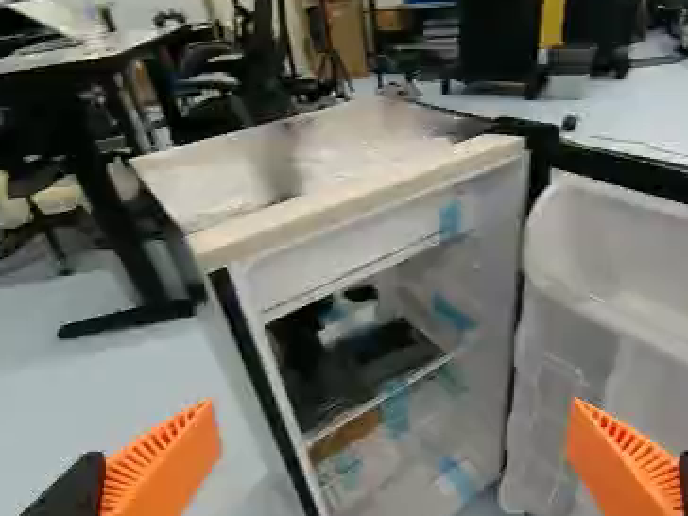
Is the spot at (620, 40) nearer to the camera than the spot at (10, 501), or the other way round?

That's the spot at (10, 501).

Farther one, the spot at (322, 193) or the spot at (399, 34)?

The spot at (399, 34) is further.

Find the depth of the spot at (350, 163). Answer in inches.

Close to 22.9 inches.

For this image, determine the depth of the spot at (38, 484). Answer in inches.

Maybe 47.3 inches.

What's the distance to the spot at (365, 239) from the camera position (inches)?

About 22.9 inches from the camera.

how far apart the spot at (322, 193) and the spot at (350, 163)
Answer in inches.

It's about 3.5 inches.

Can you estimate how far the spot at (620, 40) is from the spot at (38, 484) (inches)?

Roughly 193.8 inches in a straight line.

